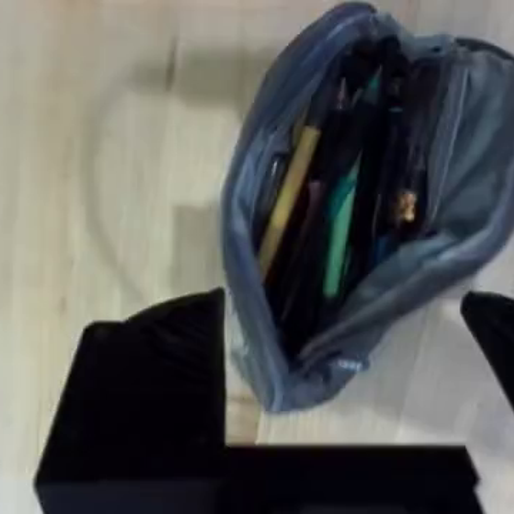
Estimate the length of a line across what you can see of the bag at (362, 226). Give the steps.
True size ≈ 20.9 cm
Edges: (302, 409), (426, 37)
Size in the image = √((426 - 302)² + (409 - 37)²) = 392 px
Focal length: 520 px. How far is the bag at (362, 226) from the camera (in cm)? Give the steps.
Depth = focal length · true size / size in the image = 520 · 20.9 / 392 = 27.7 cm
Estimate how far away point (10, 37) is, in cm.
31.9
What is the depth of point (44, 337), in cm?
36.2
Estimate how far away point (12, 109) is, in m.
0.33
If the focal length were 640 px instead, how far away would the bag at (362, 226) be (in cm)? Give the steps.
Depth = focal length · true size / size in the image = 640 · 20.9 / 392 = 34.1 cm
